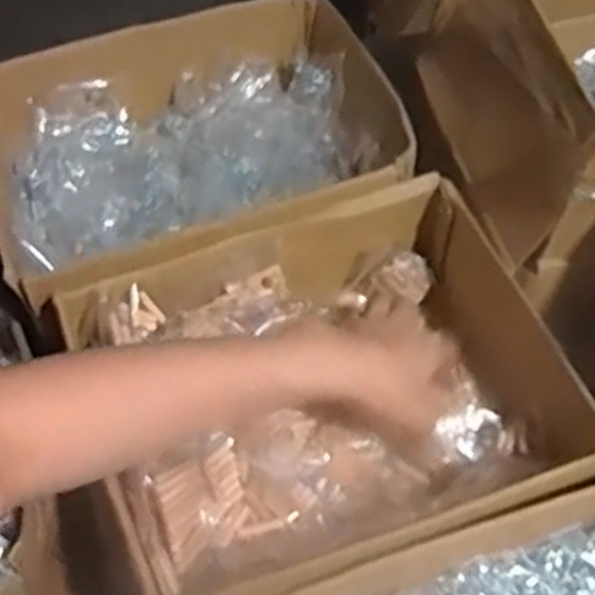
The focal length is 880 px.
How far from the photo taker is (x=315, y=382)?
0.547 metres

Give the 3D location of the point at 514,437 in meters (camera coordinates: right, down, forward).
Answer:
(0.156, 0.101, 0.655)

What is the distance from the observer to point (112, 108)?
2.693 ft

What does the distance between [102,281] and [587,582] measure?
1.232ft

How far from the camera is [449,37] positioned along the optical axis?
2.356 ft

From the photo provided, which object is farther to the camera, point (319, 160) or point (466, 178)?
point (319, 160)

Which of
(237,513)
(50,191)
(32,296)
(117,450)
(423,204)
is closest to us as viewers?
(117,450)

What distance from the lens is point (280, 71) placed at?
855 millimetres

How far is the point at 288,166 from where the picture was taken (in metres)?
0.819

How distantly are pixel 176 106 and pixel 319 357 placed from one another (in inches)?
15.42

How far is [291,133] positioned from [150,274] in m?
0.265

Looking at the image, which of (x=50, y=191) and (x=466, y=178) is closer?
(x=466, y=178)

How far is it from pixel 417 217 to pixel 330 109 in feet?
0.572

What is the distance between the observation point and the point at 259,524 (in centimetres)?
54.7

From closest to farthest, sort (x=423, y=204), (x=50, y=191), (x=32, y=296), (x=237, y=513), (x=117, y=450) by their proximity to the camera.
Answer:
1. (x=117, y=450)
2. (x=237, y=513)
3. (x=32, y=296)
4. (x=423, y=204)
5. (x=50, y=191)

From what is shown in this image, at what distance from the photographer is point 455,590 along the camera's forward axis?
0.553 metres

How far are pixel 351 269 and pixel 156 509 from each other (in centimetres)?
26.2

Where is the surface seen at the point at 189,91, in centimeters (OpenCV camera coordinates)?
(-10.3, -19.6, 83.4)

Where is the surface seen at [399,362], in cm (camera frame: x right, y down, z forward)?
(6.7, 4.3, 59.4)

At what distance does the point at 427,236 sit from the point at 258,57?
0.260 metres

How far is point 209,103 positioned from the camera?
84.6 cm

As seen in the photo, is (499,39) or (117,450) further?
(499,39)

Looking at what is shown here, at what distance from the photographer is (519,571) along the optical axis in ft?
1.868
